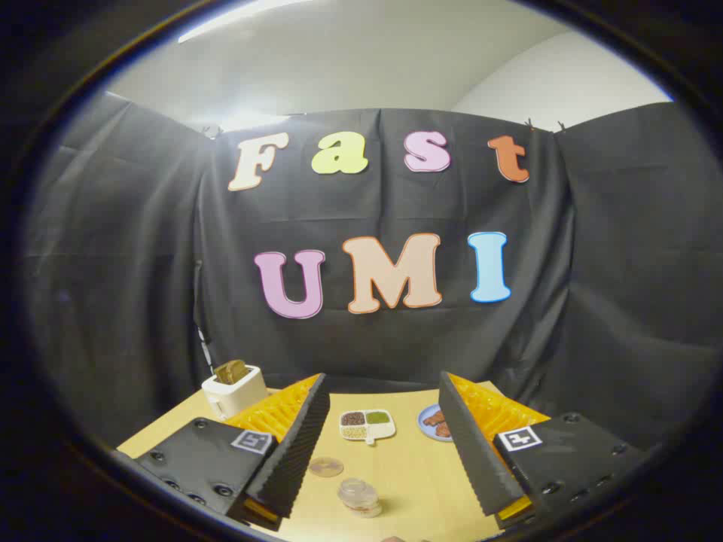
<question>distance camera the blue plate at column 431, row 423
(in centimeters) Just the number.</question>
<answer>55.2</answer>
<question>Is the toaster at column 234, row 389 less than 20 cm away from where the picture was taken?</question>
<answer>nope</answer>
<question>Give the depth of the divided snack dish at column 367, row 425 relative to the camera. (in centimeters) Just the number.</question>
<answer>57.4</answer>
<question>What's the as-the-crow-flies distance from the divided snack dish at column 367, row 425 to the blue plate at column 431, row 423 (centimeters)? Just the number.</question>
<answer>18.6</answer>
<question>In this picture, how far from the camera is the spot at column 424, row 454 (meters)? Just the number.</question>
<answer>0.430</answer>
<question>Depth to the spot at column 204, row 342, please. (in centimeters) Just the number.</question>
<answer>100.6</answer>
